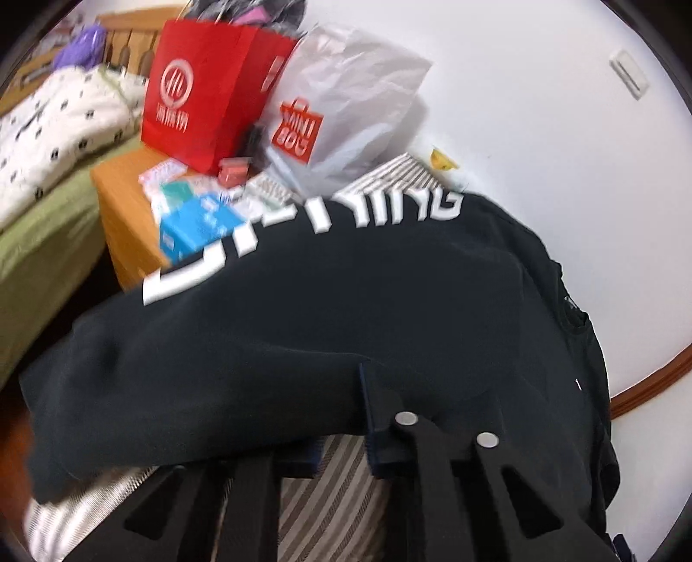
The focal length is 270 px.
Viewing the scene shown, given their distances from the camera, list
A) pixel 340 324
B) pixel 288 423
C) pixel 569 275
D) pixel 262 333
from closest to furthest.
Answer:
pixel 288 423, pixel 262 333, pixel 340 324, pixel 569 275

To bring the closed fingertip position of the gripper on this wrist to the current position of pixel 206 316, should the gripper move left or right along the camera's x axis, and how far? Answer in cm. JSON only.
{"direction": "left", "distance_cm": 6.2}

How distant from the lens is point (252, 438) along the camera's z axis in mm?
68

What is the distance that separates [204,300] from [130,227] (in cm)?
29.3

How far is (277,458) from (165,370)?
0.188 ft

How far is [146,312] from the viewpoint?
104mm

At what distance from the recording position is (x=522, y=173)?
1.162 ft

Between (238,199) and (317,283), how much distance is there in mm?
288

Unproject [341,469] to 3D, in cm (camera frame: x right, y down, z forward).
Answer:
(0.0, 8.0, 10.6)

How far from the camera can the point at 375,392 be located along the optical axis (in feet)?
0.303

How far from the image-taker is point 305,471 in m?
0.064

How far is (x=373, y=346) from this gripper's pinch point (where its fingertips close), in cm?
3.2

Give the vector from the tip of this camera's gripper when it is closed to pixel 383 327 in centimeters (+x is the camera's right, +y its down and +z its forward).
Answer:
(2.7, -1.6, 3.6)

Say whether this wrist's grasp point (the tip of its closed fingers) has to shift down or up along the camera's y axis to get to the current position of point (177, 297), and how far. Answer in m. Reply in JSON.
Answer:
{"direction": "up", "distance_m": 0.035}

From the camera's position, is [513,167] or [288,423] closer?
[288,423]

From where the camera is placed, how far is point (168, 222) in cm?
24.4

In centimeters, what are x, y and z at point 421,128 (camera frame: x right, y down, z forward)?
(14.5, -30.7, 39.3)

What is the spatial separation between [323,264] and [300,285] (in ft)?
0.084

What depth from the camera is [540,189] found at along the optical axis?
13.83 inches

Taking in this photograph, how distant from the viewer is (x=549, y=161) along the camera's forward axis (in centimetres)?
31.3

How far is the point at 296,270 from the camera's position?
0.157 metres

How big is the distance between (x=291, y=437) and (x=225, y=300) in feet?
0.253

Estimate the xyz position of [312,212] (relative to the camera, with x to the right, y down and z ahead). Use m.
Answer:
(-0.021, -0.063, 0.186)

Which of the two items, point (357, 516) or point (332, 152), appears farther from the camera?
point (332, 152)

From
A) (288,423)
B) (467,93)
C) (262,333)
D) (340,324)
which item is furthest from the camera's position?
(467,93)

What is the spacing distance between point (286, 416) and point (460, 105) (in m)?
0.509

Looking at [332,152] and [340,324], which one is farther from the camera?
[332,152]
